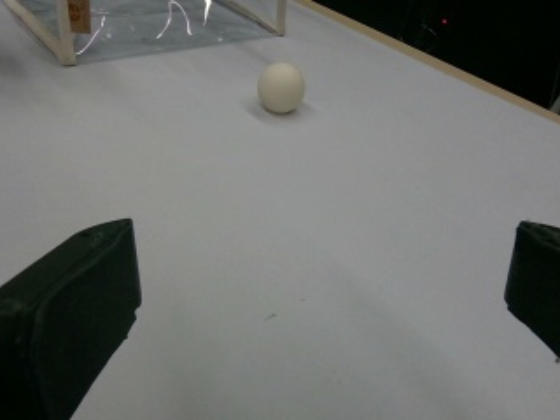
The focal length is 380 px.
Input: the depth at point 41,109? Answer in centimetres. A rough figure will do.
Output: 28 cm
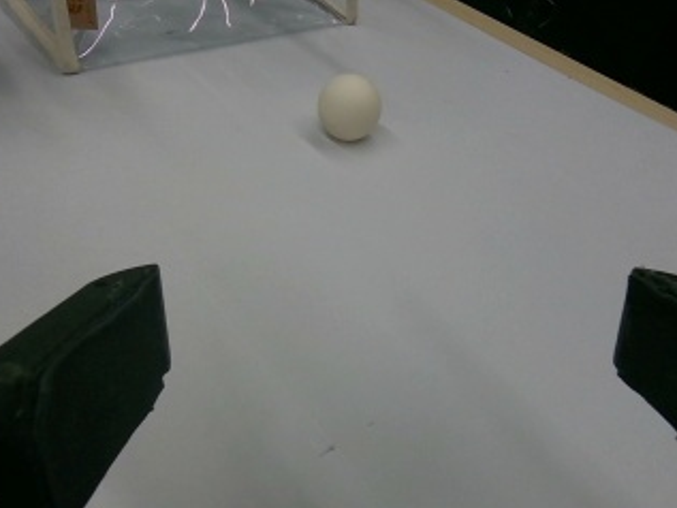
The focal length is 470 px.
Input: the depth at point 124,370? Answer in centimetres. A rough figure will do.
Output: 7 cm
